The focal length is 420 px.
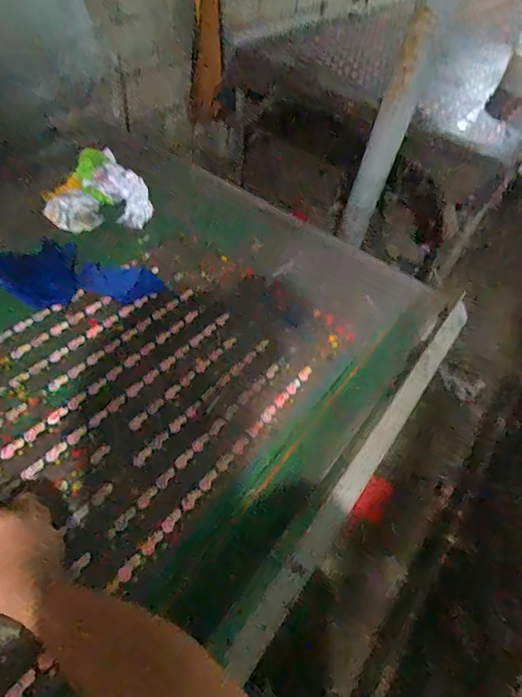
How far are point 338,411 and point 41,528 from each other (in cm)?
48.7

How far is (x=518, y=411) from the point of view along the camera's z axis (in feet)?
6.896

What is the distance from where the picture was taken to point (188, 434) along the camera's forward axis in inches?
26.99

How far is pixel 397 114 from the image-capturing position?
1.496 m

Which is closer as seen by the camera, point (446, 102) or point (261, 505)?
point (261, 505)

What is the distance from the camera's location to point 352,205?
5.866 ft

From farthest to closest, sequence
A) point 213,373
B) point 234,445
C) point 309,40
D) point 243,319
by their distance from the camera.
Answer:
point 309,40, point 243,319, point 213,373, point 234,445

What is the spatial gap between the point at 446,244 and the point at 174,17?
1.860m

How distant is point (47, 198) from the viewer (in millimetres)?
1014

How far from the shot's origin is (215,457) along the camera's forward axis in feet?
2.175

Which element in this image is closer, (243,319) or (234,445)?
(234,445)

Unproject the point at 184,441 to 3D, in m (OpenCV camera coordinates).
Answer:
(-0.124, 0.150, 0.678)

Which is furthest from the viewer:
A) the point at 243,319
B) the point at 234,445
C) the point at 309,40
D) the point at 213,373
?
the point at 309,40

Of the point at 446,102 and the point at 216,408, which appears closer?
the point at 216,408

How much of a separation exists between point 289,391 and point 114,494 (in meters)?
0.333

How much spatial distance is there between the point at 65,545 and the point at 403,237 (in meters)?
2.302

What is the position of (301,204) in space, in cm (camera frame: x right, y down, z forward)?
(23.8, -85.6, 247.6)

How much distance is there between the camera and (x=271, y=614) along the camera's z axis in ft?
1.742

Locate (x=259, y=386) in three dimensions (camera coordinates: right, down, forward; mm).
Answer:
(-2, 69, 757)

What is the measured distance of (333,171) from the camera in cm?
237.2

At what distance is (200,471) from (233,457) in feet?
0.181

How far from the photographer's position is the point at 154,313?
0.857 metres

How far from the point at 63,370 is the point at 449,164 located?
1.768 meters
